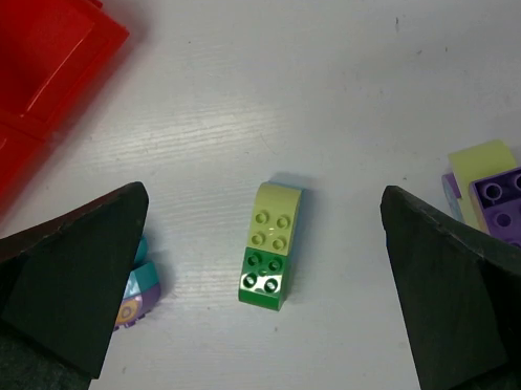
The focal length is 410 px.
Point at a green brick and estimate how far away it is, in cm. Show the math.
Position in the image: (262, 287)
Endpoints: (259, 306), (269, 253)
Span in pixels = √((269 - 259)² + (306 - 253)²) = 54 px
True span ≈ 4.2 cm
Depth = focal length × true span / span in pixels = 410 × 4.2 / 54 = 31.9 cm
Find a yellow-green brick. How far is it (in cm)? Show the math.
Position in the image: (276, 202)
Endpoints: (267, 250), (281, 186)
Span in pixels = √((281 - 267)² + (250 - 186)²) = 66 px
True span ≈ 4.9 cm
Depth = focal length × true span / span in pixels = 410 × 4.9 / 66 = 30.4 cm
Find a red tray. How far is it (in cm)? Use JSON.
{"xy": [22, 38], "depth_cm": 38.5}
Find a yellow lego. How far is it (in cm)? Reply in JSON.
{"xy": [491, 158], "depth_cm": 24.8}
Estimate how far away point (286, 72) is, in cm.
34.0
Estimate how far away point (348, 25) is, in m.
0.332
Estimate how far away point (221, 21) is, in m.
0.352
